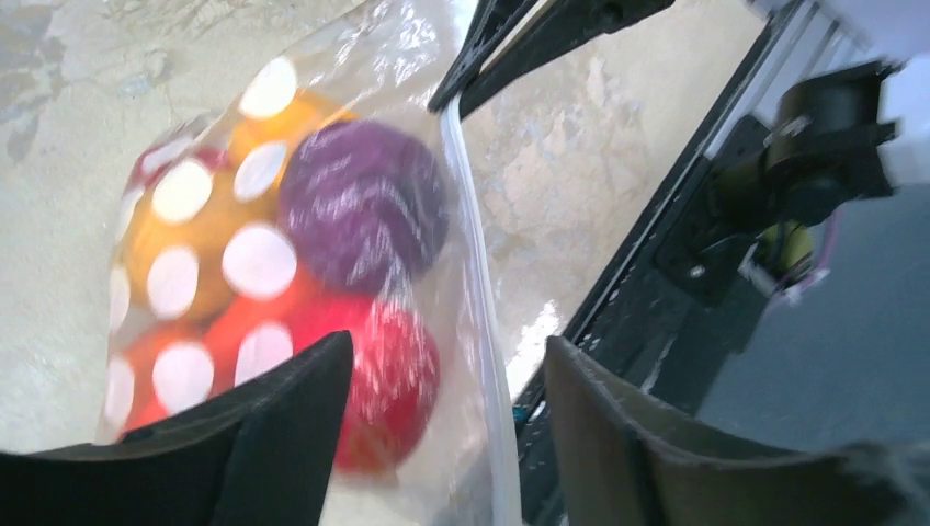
The fingertips would come level with the bag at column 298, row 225 after a forward move of 6.0 centimetres.
For alignment with the bag, the direction of travel is left.
